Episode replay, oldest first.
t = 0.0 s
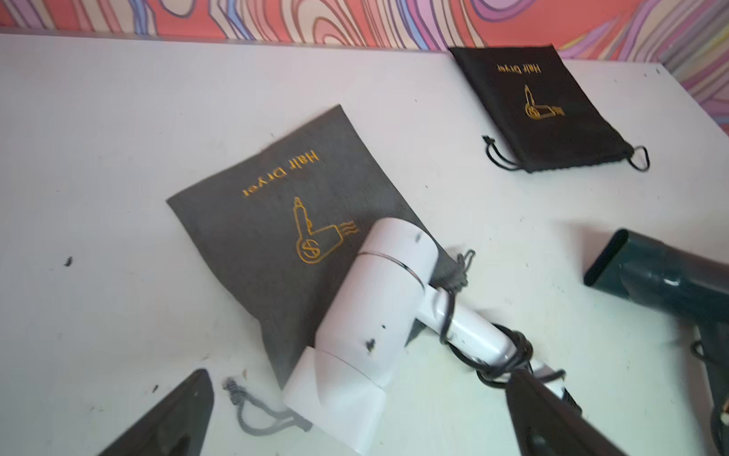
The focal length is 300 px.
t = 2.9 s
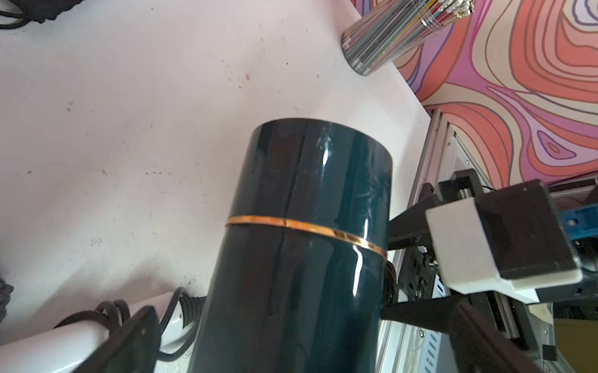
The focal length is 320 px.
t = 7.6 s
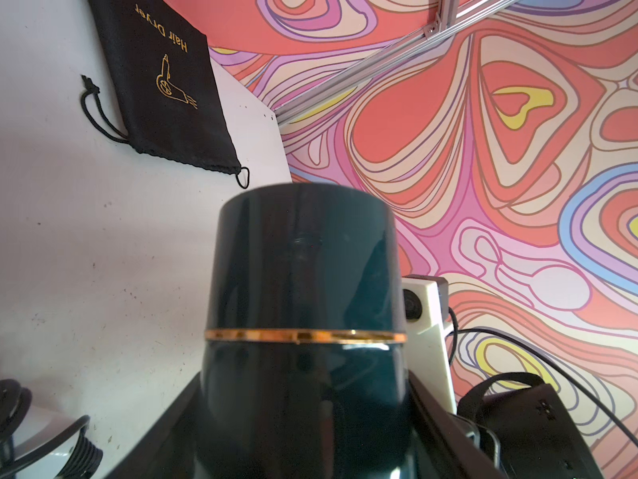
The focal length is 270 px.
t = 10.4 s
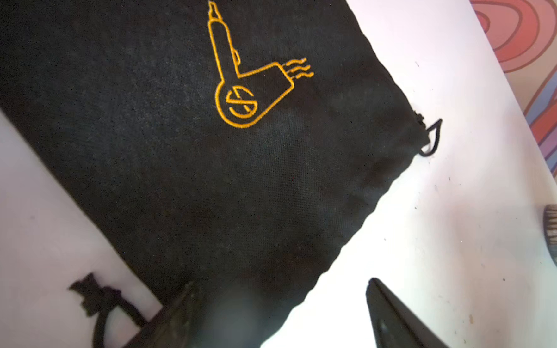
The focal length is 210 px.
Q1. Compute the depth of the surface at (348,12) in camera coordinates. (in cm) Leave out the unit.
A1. 16.6

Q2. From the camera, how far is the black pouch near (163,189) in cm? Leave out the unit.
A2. 9.3

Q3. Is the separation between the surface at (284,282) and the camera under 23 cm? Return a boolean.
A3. True

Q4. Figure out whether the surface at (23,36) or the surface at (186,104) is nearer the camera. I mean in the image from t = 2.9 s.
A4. surface at (23,36)

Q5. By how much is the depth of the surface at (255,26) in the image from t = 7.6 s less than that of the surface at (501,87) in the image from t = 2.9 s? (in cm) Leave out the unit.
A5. 10.2

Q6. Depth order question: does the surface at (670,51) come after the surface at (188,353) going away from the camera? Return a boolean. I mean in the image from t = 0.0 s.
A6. True

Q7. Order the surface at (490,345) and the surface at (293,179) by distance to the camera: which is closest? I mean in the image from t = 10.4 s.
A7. surface at (293,179)

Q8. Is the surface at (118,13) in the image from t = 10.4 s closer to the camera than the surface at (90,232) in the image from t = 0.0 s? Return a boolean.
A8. True

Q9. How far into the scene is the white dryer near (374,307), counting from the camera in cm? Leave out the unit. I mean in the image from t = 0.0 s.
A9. 22.3

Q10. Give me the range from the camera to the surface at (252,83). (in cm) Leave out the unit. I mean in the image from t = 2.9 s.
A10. 38.0

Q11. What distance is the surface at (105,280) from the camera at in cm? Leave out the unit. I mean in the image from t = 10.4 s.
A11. 8.9

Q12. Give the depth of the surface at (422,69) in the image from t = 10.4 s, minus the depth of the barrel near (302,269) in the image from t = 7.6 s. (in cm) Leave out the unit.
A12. 15.4

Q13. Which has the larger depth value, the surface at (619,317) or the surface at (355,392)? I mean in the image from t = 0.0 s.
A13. surface at (619,317)

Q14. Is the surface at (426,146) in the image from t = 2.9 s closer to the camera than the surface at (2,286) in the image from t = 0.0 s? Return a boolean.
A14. False

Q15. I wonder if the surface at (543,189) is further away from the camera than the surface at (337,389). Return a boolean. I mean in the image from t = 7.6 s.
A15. True

